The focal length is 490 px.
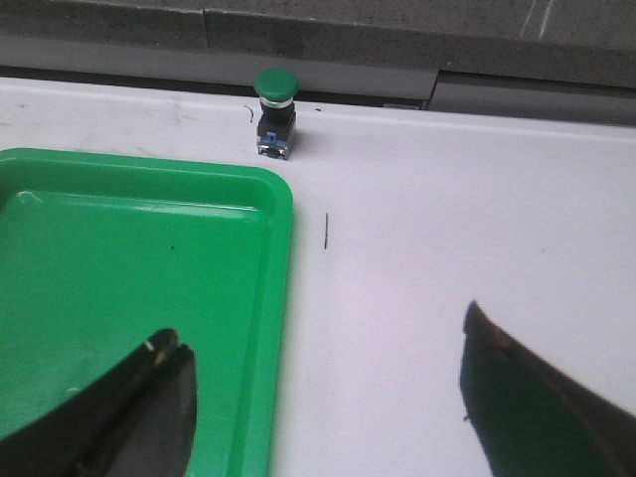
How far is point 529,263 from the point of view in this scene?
414mm

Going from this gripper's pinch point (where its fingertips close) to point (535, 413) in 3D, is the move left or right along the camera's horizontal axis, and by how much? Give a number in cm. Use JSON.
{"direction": "right", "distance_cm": 3.3}

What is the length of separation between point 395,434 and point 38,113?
0.434 meters

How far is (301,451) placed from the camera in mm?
313

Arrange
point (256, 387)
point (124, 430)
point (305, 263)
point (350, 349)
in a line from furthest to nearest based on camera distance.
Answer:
point (305, 263)
point (350, 349)
point (256, 387)
point (124, 430)

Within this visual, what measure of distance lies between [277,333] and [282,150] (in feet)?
0.629

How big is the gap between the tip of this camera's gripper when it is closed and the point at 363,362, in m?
0.245

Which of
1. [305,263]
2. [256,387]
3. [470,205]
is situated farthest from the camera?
[470,205]

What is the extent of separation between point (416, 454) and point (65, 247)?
30.1 centimetres

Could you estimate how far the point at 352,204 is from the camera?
17.31 inches

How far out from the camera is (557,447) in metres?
0.072

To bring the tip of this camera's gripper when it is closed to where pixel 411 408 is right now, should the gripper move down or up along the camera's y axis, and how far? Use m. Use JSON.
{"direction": "down", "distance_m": 0.092}

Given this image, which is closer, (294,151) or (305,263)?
(305,263)

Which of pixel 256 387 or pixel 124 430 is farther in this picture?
pixel 256 387

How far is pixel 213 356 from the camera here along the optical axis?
0.344 meters

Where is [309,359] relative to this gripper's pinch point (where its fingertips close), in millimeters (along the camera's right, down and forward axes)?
(-7, 62, 232)

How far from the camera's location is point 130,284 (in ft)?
1.225

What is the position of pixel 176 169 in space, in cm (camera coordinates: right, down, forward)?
(-11.5, -4.8, 40.7)

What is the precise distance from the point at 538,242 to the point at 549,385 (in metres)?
0.379

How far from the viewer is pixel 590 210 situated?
17.92 inches

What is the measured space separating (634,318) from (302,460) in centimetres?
28.2

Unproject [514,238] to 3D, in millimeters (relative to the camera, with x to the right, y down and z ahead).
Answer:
(174, 11, 429)

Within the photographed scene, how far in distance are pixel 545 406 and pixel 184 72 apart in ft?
1.636

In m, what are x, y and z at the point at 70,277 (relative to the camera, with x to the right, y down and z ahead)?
(-0.185, 0.038, 0.373)

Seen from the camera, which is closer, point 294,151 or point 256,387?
point 256,387

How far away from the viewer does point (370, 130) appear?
0.500 m

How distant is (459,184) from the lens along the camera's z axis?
46.4 centimetres
